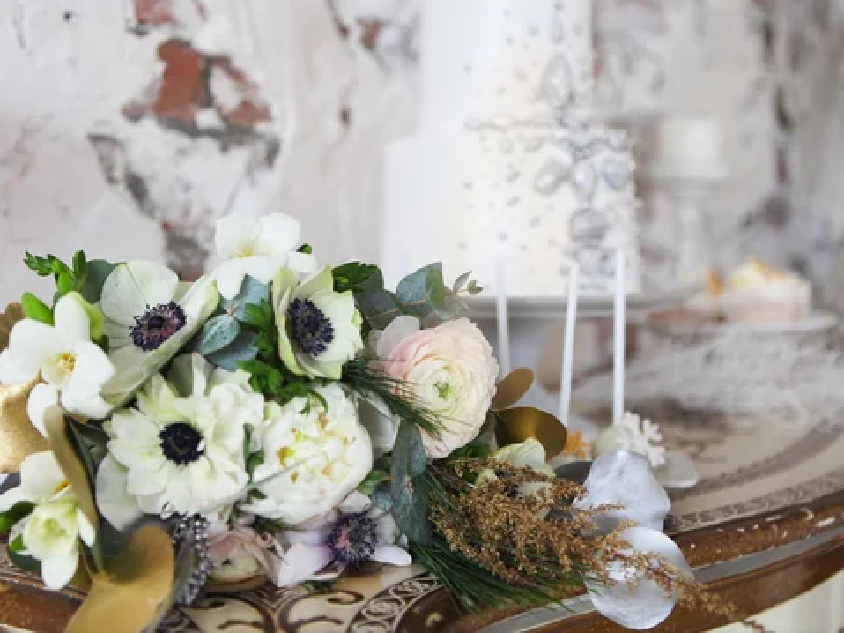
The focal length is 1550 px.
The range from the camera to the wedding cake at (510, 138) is 1178 mm.
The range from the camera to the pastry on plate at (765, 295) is 1594 mm.
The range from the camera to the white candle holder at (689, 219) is 1773 mm.
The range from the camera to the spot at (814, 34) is 2093 mm.
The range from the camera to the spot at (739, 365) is 1490 mm.
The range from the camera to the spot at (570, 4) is 1236 mm.
